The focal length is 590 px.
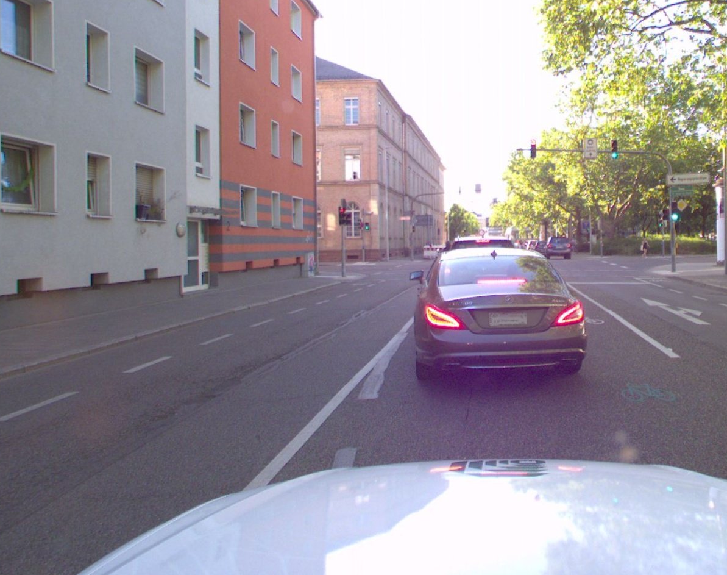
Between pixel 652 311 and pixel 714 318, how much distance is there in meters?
1.40

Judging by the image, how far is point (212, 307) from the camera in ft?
50.8

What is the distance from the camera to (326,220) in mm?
46035

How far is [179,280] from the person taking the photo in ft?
57.7

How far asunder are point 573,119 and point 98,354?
147 feet

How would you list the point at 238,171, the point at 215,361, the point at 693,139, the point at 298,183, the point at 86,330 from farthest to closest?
1. the point at 693,139
2. the point at 298,183
3. the point at 238,171
4. the point at 86,330
5. the point at 215,361

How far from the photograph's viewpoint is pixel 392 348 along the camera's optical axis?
8763 millimetres

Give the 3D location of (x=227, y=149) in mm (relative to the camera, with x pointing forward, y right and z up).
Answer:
(19851, -4110, 4398)

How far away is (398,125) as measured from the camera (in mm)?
53691

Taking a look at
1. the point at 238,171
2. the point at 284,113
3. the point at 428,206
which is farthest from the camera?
the point at 428,206

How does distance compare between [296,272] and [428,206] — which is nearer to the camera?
[296,272]

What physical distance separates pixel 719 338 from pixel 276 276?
1846cm

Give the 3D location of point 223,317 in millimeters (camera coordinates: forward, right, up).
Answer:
(14229, -2932, -588)

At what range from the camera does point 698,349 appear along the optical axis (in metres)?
7.31

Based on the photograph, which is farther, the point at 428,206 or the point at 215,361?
the point at 428,206

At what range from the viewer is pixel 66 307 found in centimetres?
1356

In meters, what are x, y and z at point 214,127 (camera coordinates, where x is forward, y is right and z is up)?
(19.08, -4.36, 4.87)

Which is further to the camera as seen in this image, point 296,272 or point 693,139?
point 693,139

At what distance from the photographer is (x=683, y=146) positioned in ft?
136

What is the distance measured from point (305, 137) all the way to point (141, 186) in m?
12.1

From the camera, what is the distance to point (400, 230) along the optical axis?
179 ft

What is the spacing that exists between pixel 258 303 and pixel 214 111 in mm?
6502

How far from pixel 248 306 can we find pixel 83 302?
11.4ft
